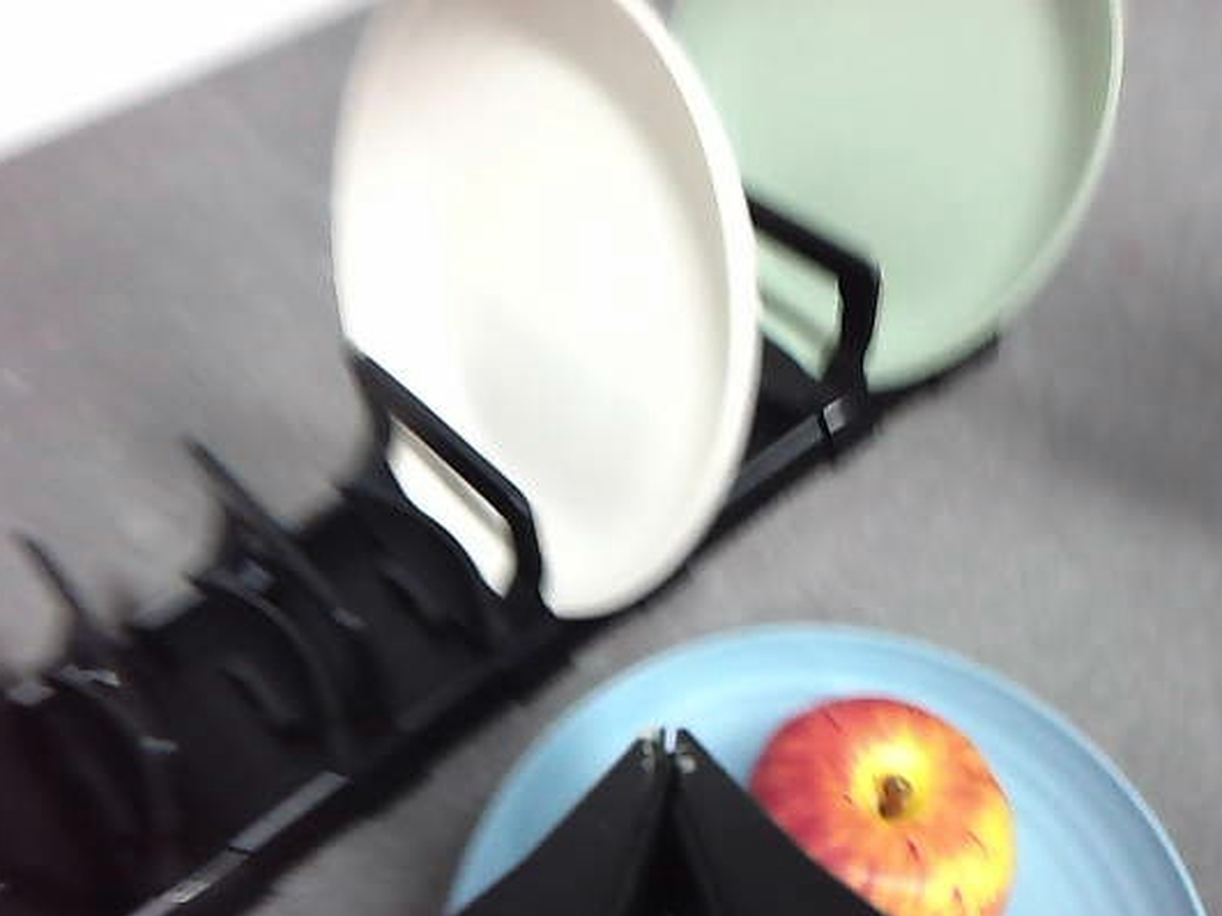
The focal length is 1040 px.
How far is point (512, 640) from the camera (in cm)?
34.5
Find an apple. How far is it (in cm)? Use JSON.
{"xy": [882, 788], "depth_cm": 28.4}
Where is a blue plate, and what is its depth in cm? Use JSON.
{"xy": [1101, 891], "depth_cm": 29.7}
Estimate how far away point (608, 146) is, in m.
0.31
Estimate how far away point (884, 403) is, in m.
0.42
